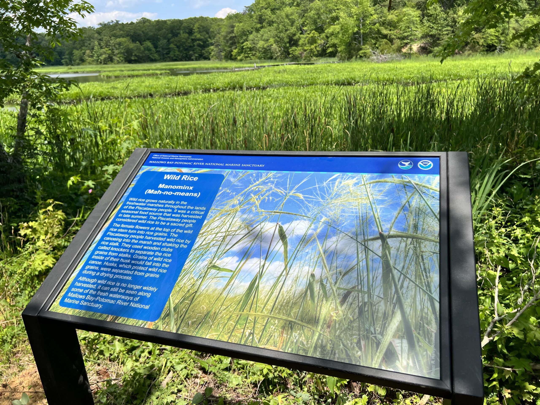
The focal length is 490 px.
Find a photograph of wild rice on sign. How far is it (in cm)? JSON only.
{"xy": [312, 267], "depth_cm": 122.9}
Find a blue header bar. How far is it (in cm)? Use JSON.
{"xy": [300, 163], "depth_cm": 146.8}
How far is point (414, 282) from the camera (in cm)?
113.9
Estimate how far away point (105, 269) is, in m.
1.359
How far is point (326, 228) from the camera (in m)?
1.296
